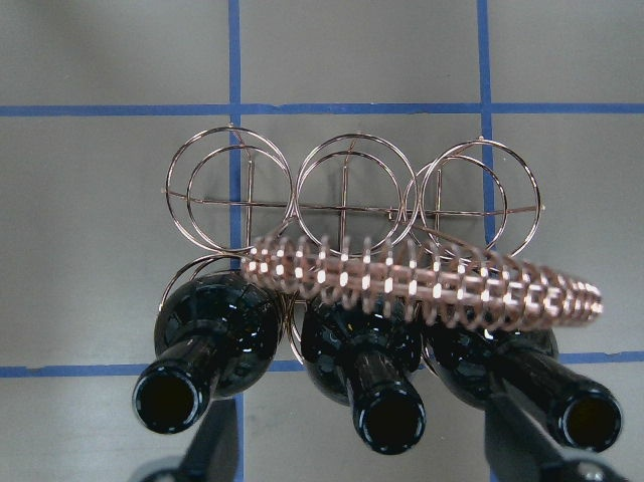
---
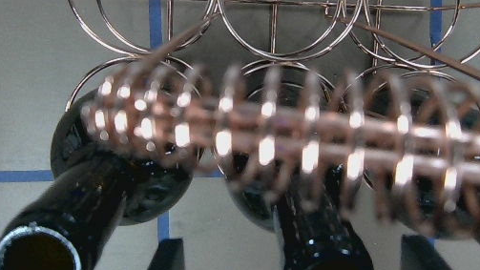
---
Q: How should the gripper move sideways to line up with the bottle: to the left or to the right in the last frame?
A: left
